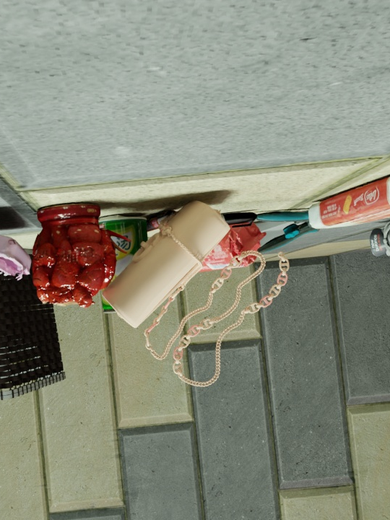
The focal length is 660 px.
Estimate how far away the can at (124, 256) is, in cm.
84.7
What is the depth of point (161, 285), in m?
0.70
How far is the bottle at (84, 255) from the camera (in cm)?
72.6
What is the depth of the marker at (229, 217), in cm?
92.6
